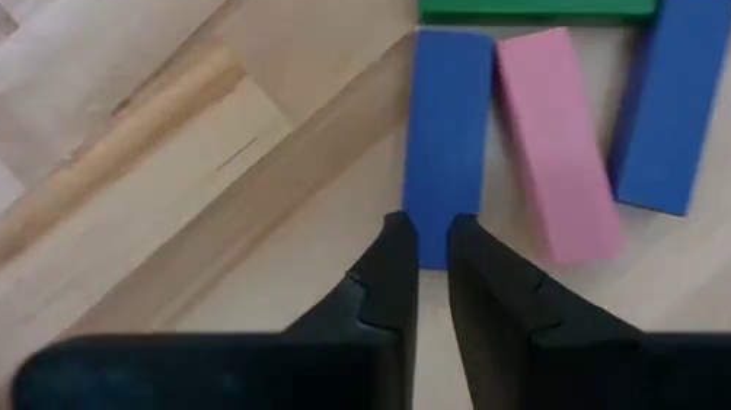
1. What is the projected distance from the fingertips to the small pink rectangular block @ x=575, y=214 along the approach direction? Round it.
4 centimetres ahead.
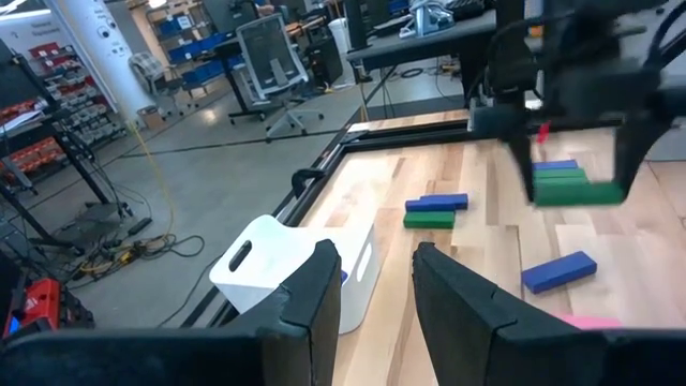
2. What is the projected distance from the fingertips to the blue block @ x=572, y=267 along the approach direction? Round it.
24 centimetres ahead.
